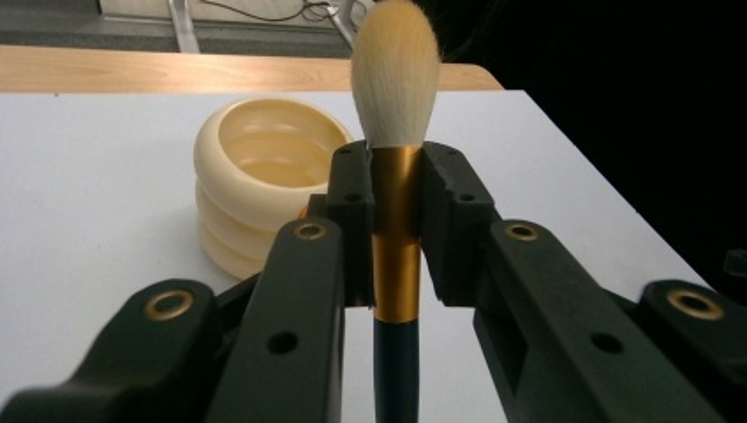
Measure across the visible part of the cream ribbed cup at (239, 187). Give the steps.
True span: about 11.6 cm
Edge pixels: (199, 236), (307, 104)
Span in pixels = sqrt((307 - 199)^2 + (236 - 104)^2) = 171 px
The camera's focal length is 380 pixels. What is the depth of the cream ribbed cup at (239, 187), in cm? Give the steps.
Depth = focal length * true span / span in pixels = 380 * 11.6 / 171 = 25.8 cm
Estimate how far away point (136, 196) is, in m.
0.287
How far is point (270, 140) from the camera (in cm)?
27.9
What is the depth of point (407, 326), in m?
0.115
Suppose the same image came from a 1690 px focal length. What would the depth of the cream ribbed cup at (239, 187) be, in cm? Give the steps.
Depth = focal length * true span / span in pixels = 1690 * 11.6 / 171 = 114.6 cm
